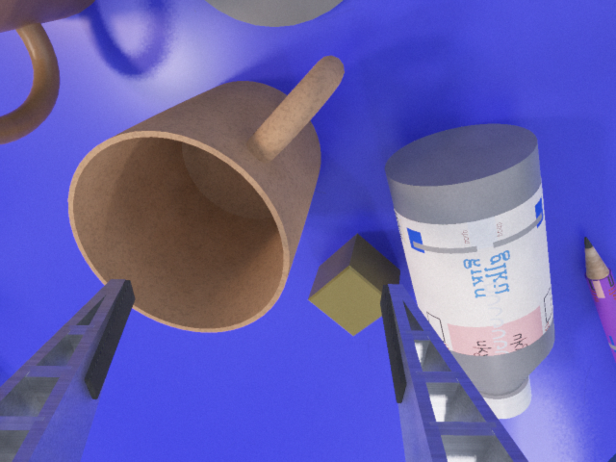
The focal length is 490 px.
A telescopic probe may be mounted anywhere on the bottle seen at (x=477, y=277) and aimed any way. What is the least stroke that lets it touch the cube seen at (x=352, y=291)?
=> approximately 0.009m
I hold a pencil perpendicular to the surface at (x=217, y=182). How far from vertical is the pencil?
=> approximately 0 deg
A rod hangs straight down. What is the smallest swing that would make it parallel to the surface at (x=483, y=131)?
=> approximately 0 deg
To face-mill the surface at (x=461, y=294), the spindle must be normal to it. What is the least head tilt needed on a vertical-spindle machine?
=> approximately 12 deg
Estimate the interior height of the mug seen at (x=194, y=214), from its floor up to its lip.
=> approximately 0.075m
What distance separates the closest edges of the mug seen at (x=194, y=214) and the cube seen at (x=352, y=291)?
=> approximately 0.028m
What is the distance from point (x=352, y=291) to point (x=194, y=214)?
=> approximately 0.082m
